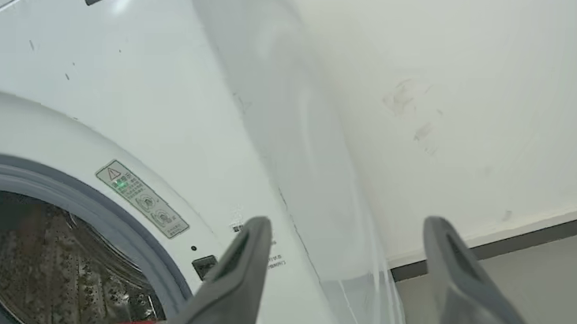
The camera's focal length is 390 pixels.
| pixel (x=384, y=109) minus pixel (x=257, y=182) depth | 23.3 inches |
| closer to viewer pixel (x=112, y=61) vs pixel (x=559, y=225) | Pixel (x=112, y=61) |
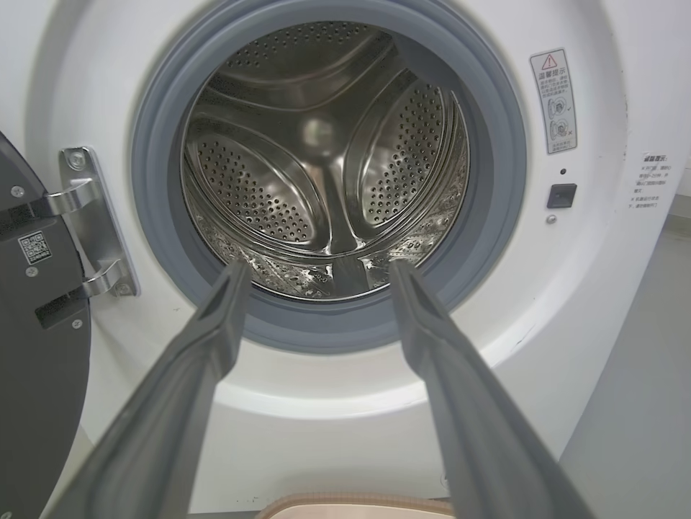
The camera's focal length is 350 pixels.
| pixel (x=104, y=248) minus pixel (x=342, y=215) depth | -17.4 inches |
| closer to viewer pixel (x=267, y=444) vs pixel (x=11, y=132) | Pixel (x=11, y=132) |
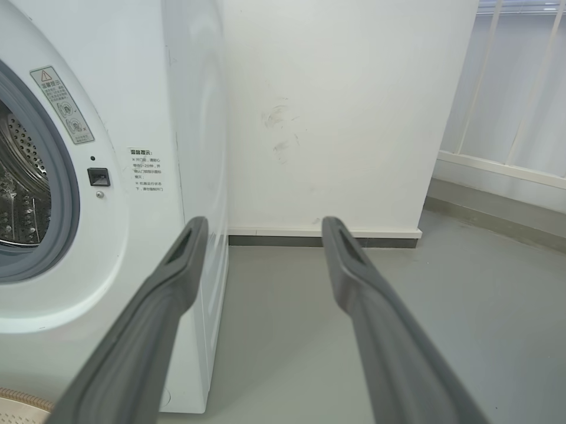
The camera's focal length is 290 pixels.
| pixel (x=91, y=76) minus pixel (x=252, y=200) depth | -30.2 inches |
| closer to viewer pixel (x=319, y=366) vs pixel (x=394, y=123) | Pixel (x=319, y=366) |
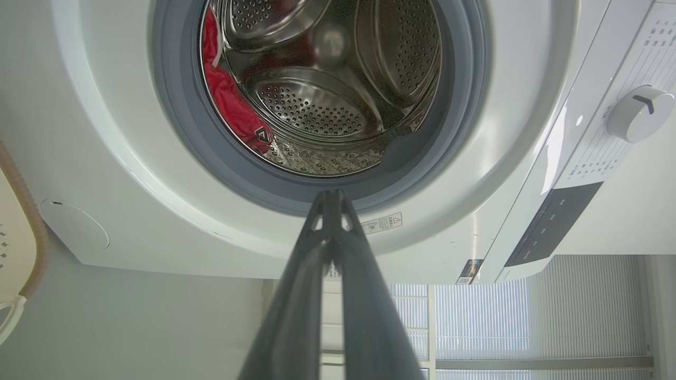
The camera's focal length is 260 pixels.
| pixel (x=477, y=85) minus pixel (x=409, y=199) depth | -3.6 inches |
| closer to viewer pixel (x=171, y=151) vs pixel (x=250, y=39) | Pixel (x=171, y=151) |
